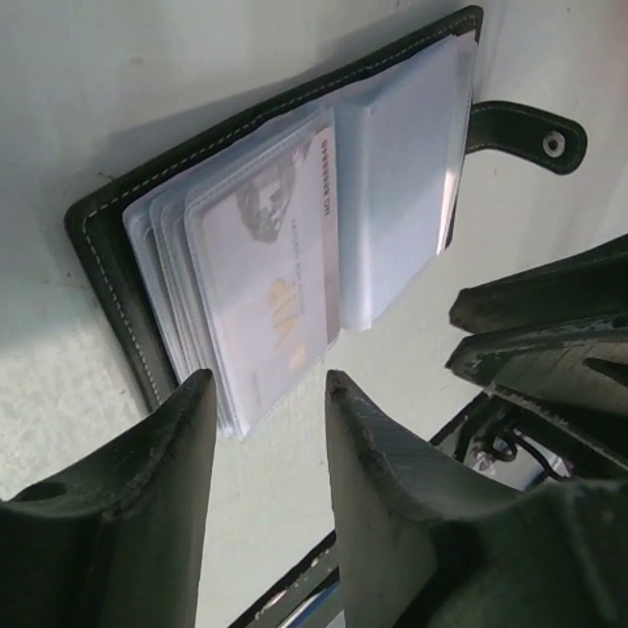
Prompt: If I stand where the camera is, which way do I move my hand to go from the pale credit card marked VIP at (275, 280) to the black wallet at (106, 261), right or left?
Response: Left.

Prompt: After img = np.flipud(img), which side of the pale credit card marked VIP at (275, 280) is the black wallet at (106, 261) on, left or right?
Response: Left.

